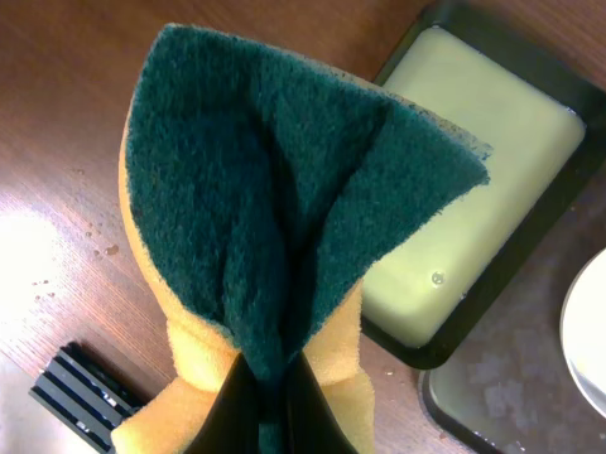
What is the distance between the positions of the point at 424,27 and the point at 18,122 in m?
0.410

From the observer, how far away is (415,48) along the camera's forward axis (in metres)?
0.380

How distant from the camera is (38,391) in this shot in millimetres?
390

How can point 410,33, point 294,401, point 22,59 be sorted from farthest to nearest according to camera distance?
point 22,59 → point 410,33 → point 294,401

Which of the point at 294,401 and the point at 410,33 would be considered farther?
the point at 410,33

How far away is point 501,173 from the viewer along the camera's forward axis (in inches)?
14.94

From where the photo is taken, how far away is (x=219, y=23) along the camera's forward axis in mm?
390

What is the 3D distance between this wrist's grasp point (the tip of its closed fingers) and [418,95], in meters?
0.344

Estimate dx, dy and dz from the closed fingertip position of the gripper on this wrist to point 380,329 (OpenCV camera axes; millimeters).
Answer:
(79, 61, 290)

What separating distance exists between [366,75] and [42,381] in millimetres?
435

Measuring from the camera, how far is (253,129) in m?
0.086

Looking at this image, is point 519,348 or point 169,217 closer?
point 169,217

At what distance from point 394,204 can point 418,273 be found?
0.315 meters

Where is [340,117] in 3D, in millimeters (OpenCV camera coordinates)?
(7, -22, 84)

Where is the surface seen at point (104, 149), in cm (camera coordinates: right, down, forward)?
(-20.0, -7.8, 39.7)

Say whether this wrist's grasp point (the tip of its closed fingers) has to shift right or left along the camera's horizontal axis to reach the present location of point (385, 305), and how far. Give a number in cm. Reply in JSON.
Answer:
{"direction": "right", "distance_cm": 8.4}

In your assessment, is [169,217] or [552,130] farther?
[552,130]

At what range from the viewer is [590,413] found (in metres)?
0.385

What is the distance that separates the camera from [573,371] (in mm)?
373

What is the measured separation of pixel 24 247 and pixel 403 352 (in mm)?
390

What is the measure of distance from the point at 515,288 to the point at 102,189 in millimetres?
405

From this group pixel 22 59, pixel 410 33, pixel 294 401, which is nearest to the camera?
pixel 294 401

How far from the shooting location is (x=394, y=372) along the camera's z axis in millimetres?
393

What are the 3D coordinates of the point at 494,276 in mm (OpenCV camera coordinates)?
(168, 44, 373)

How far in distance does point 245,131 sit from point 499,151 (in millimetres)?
351

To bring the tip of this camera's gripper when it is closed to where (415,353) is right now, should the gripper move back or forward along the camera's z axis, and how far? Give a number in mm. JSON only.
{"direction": "forward", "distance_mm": 281}

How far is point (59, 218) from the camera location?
0.402m
